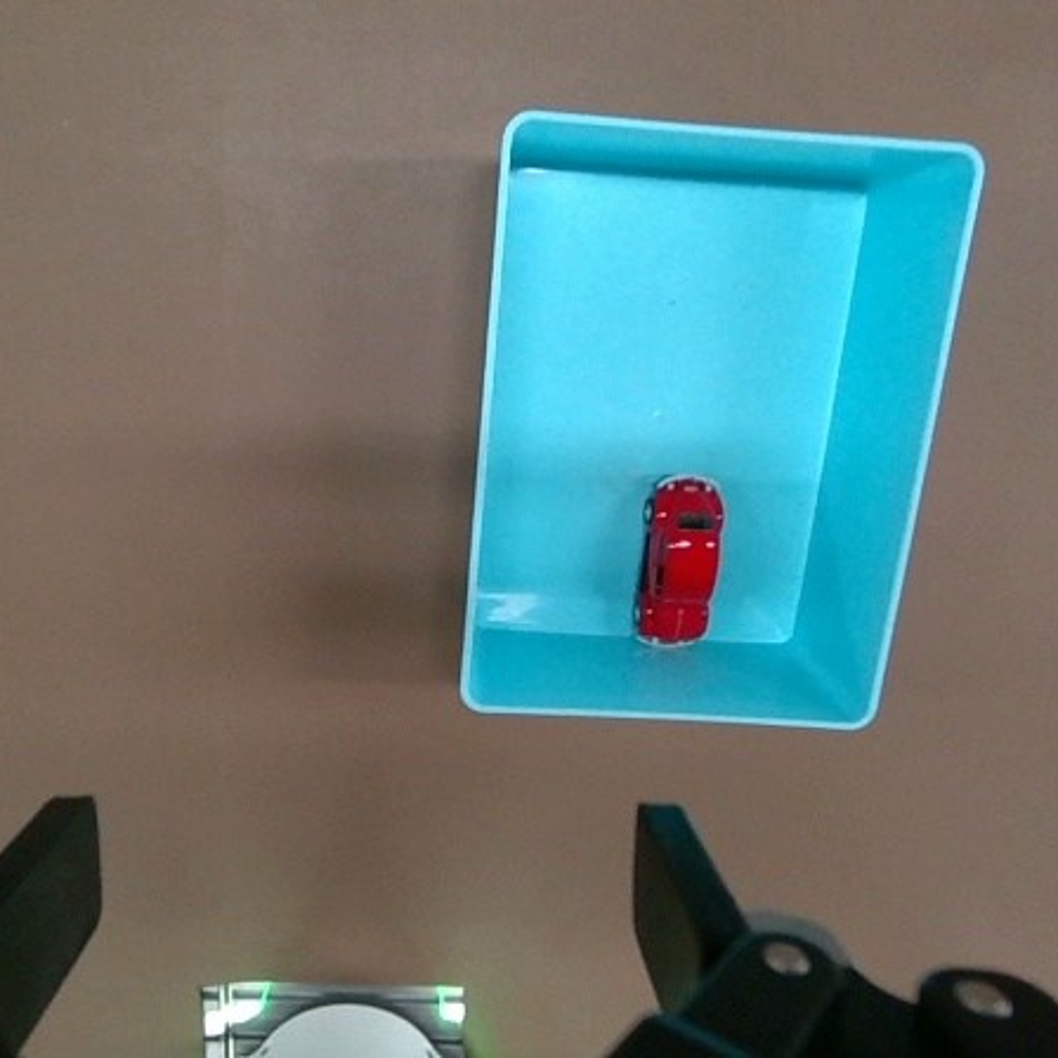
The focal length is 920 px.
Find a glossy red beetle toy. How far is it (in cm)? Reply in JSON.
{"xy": [683, 508], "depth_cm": 56.2}
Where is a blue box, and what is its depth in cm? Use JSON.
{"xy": [726, 303], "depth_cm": 56.6}
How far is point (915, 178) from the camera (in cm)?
49.5
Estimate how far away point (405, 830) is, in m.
0.651
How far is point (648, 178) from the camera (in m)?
0.548
